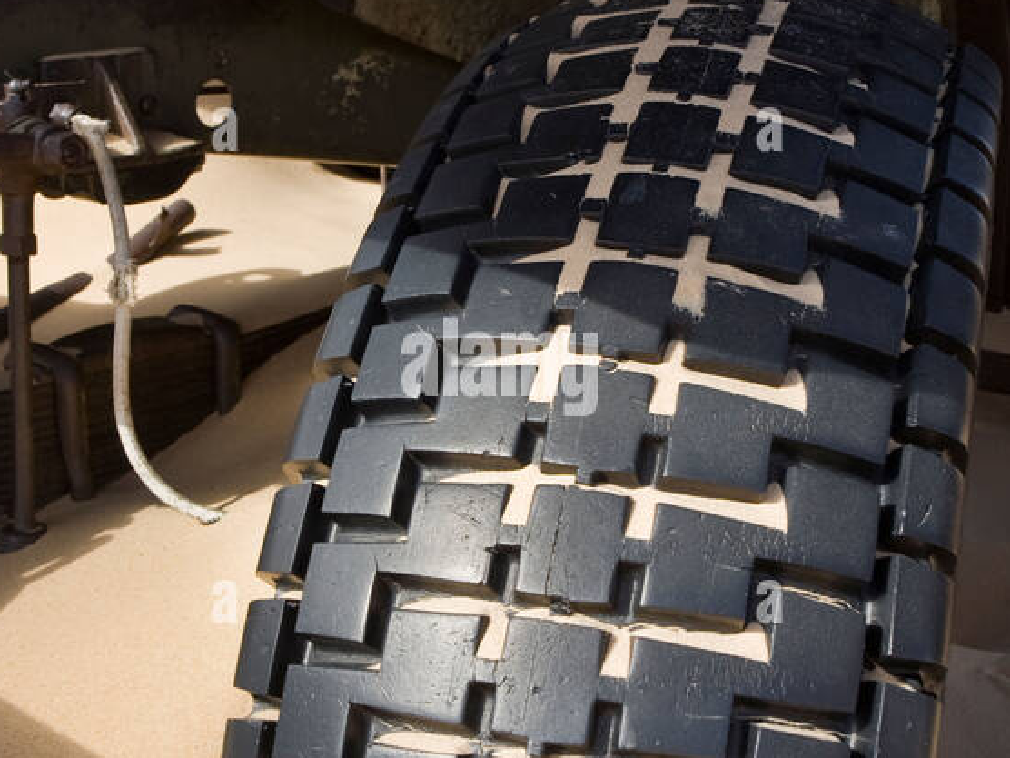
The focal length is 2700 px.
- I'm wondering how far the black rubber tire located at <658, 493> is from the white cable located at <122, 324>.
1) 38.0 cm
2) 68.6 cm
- 1) 38.0 cm
